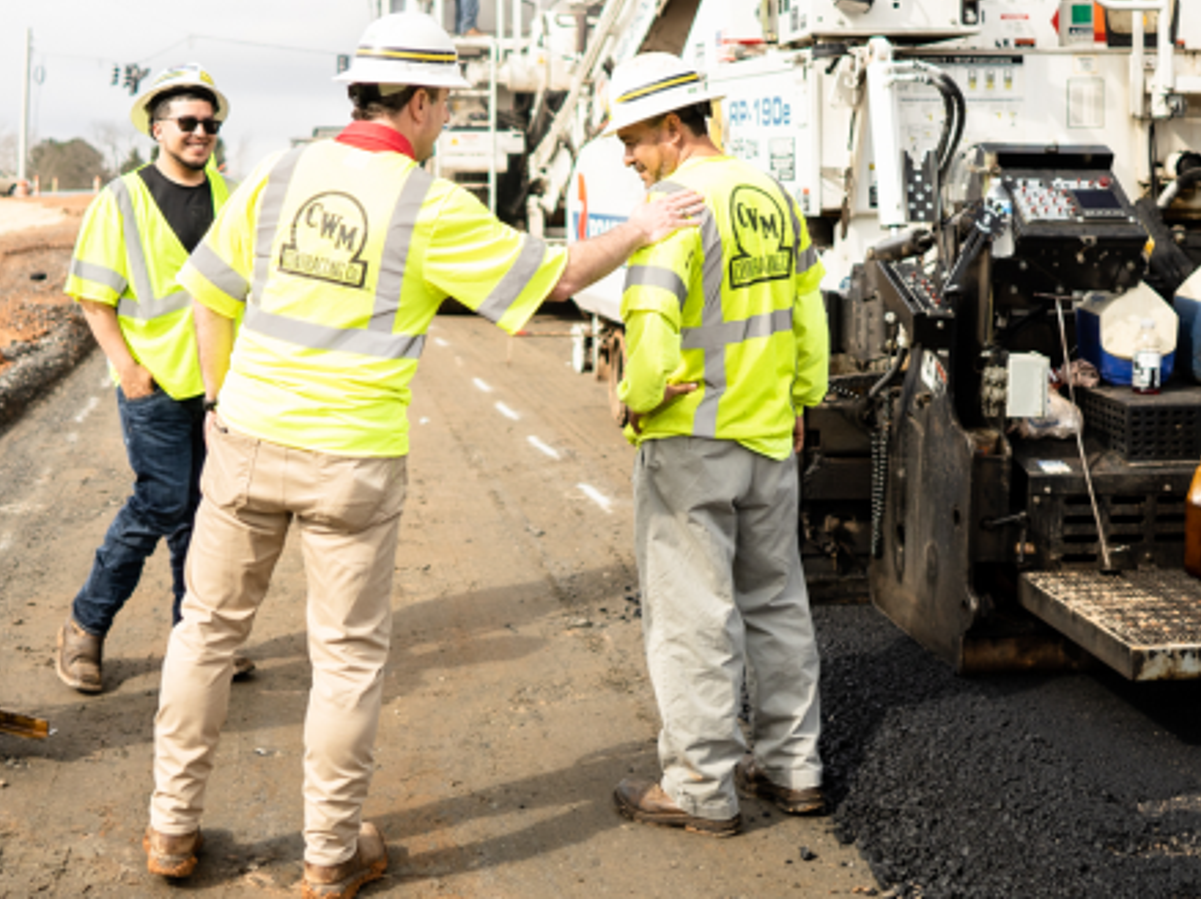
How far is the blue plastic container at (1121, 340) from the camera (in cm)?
510.2
